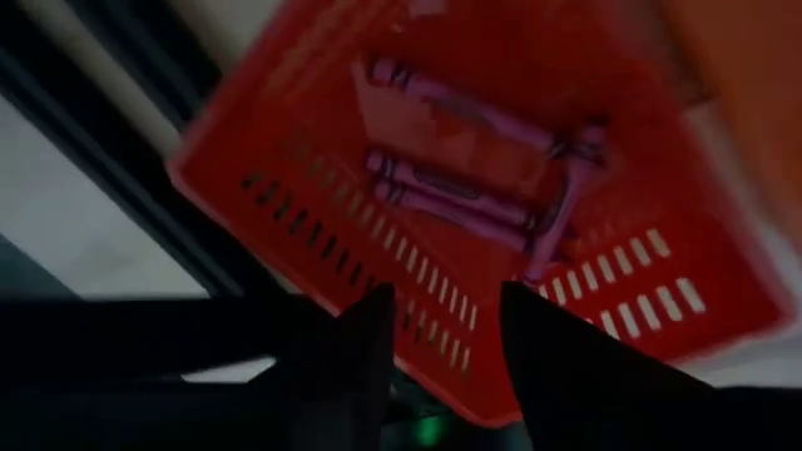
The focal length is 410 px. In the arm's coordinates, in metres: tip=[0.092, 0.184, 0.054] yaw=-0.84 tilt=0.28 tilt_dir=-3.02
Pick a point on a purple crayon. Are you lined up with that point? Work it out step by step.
Purple crayon: pixel (391, 168)
Where the gripper would land: (458, 183)
Gap right in the picture ≈ -0.026 m
Gap up in the picture ≈ 0.005 m
Picture right, in the arm's axes = (cos(yaw), sin(yaw)) = (cos(-0.84), sin(-0.84)) = (0.667, -0.745)
Picture up, in the arm's axes = (-sin(yaw), cos(yaw)) = (0.745, 0.667)
Move = gap right × picture right + gap up × picture up = -0.026 × (0.667, -0.745) + 0.005 × (0.745, 0.667) = (-0.014, 0.023) m
Goal = tip + move = (0.092, 0.184) + (-0.014, 0.023) = (0.078, 0.207) m
Distance to move = √((-0.014)² + 0.023²) = 0.027 m
Lined up (within 0.02 m)? 0.027 ≥ 0.02, so no
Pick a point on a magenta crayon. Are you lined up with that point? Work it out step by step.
Magenta crayon: pixel (391, 73)
Where the gripper would land: (458, 183)
Gap right in the picture ≈ -0.027 m
Gap up in the picture ≈ 0.042 m
Picture right, in the arm's axes = (cos(yaw), sin(yaw)) = (cos(-0.84), sin(-0.84)) = (0.667, -0.745)
Picture up, in the arm's axes = (-sin(yaw), cos(yaw)) = (0.745, 0.667)
Move = gap right × picture right + gap up × picture up = -0.027 × (0.667, -0.745) + 0.042 × (0.745, 0.667) = (0.013, 0.048) m
Goal = tip + move = (0.092, 0.184) + (0.013, 0.048) = (0.105, 0.232) m
Distance to move = √(0.013² + 0.048²) = 0.050 m
Lined up (within 0.02 m)? 0.050 ≥ 0.02, so no
